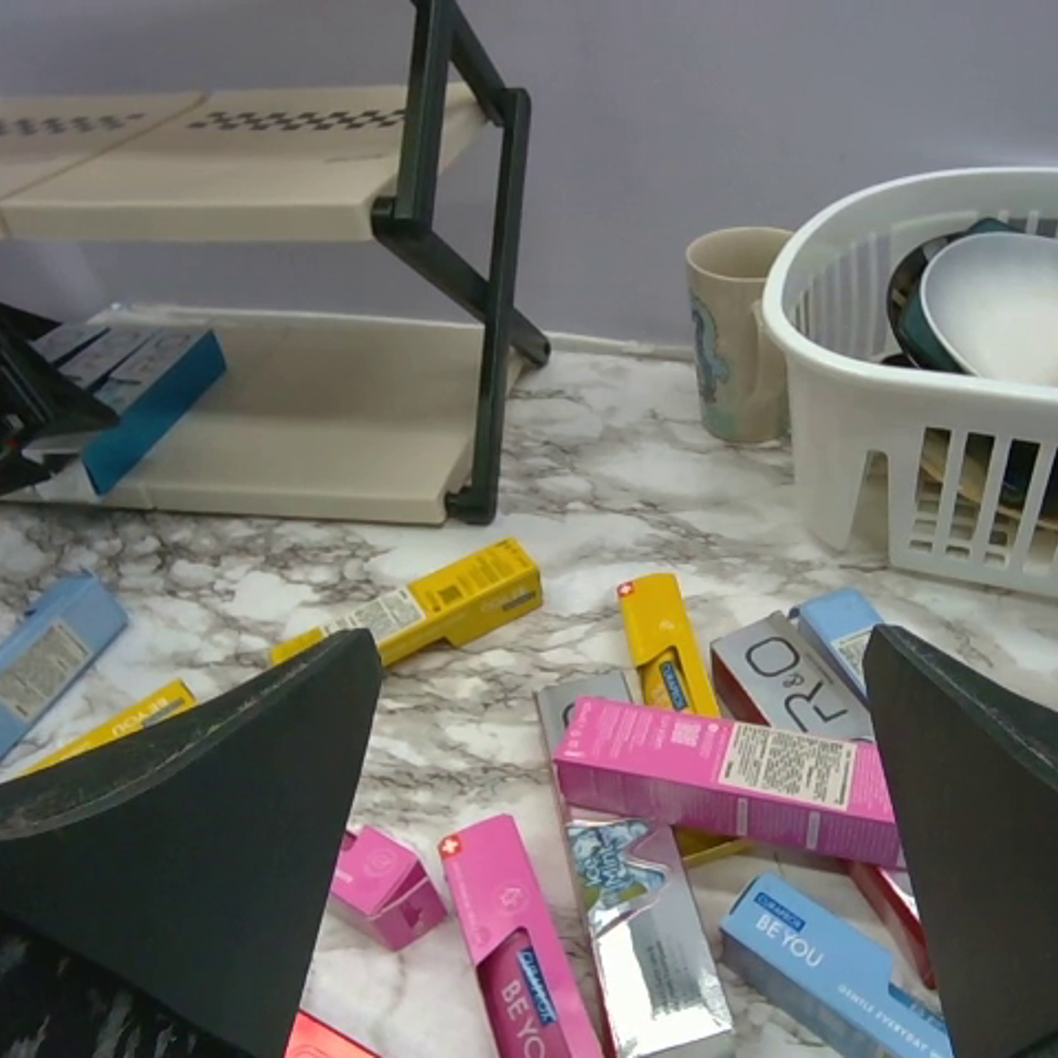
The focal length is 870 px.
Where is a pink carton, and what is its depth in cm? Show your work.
Location: (702, 772)
Endpoints: (722, 831), (743, 723)
Size in the image = sqrt((743 - 722)**2 + (831 - 723)**2) = 110 px
Actual size ~ 4.7 cm
Depth = focal length * actual size / size in the image = 870 * 4.7 / 110 = 37.2 cm
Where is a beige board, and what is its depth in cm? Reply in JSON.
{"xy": [281, 164], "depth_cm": 53.8}
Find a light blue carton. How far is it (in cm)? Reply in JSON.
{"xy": [76, 618], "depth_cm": 52.3}
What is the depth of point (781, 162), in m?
0.69
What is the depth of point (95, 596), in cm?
53.4
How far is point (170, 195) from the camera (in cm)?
49.3
